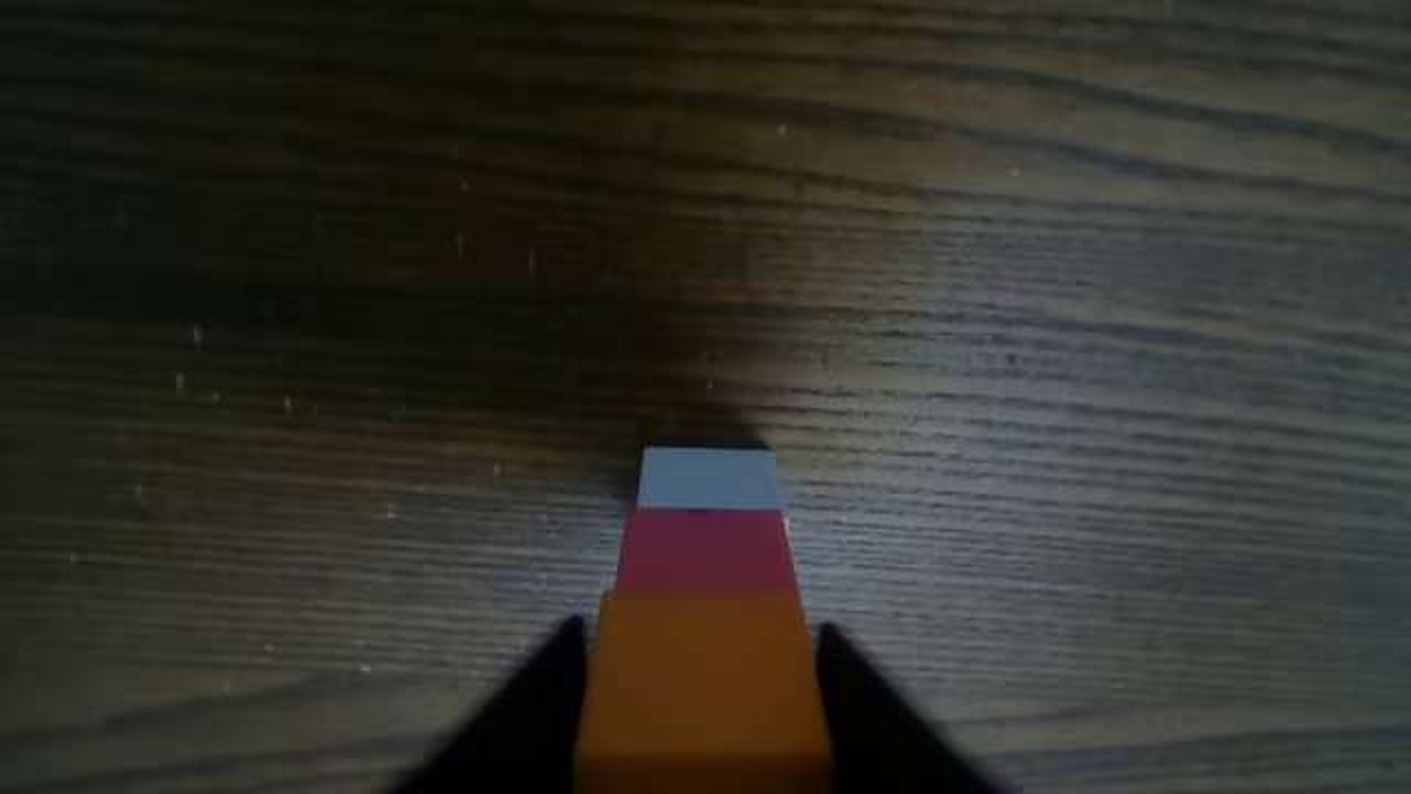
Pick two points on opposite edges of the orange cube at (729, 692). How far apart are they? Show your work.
Real size ≈ 2.4 cm
Opposite edges: (587, 692), (819, 692)
Apparent size = 819 - 587 = 232 px
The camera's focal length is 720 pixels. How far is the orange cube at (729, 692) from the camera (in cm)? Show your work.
Distance from the camera = focal length × real size / apparent size = 720 × 2.4 / 232 = 7.4 cm
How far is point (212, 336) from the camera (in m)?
0.133
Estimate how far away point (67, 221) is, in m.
0.126
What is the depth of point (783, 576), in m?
0.094
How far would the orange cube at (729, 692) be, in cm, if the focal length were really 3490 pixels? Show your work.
Distance from the camera = focal length × real size / apparent size = 3490 × 2.4 / 232 = 36.1 cm
